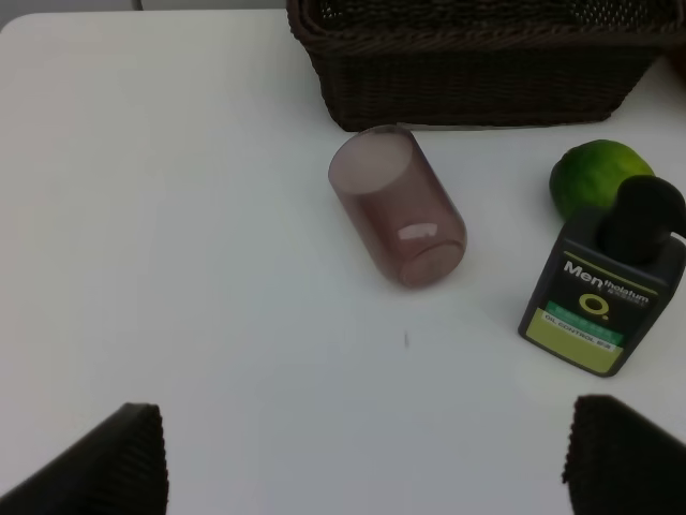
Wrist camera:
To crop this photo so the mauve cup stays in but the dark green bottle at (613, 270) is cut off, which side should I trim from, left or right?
Right.
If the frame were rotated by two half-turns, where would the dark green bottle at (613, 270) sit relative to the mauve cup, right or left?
Right.
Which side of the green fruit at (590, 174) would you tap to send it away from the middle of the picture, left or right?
Left.
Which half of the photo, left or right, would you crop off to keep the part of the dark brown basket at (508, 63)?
Left.
